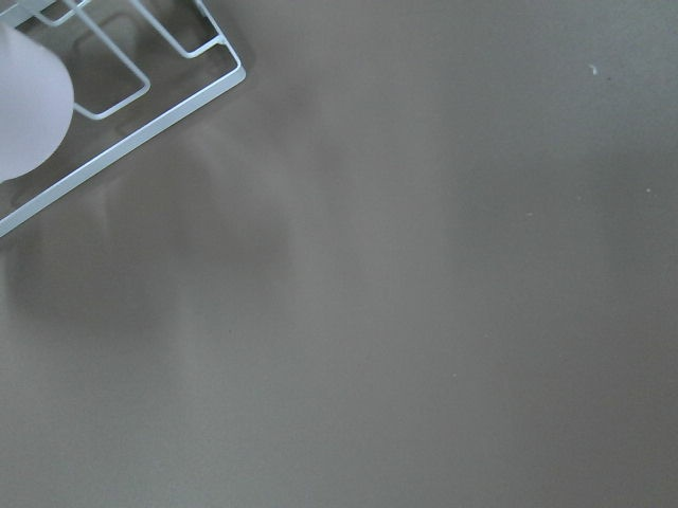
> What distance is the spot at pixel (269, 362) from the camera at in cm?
31
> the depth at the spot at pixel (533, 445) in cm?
29
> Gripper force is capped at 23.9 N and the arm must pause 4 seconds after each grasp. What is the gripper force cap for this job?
The gripper force is capped at 23.9 N.
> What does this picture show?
A mostly bare grey-brown surface is seen from above, with part of a white wire rack and a pale rounded object in the top left corner.
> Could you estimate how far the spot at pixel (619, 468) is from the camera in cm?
29
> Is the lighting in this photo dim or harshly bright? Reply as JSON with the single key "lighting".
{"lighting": "dim"}
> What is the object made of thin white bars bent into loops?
A white wire rack
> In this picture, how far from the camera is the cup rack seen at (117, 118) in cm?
33
